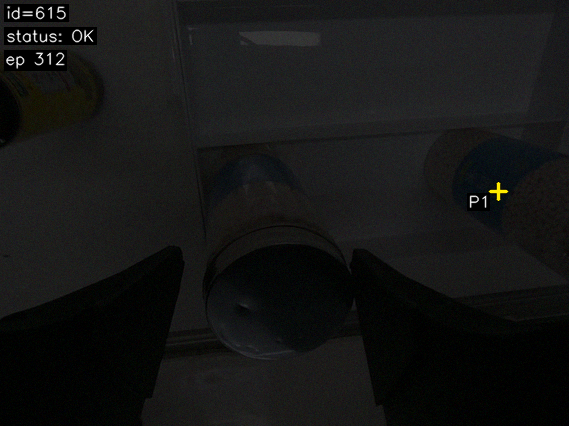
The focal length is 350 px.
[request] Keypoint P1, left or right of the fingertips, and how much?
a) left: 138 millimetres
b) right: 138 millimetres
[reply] b) right: 138 millimetres
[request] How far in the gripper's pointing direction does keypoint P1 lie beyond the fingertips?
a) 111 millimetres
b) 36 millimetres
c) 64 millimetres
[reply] c) 64 millimetres
